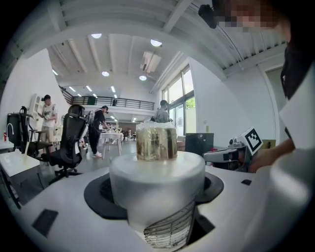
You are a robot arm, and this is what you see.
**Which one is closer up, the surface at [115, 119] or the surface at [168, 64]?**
The surface at [168, 64].

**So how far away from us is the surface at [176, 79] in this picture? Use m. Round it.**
4.3m.

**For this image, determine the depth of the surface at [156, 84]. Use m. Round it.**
5.6m.

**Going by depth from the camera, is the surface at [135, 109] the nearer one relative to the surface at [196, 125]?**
No.

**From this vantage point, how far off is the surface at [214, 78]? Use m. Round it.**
1.8m.

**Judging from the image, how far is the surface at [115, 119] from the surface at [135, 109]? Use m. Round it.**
2.4m.

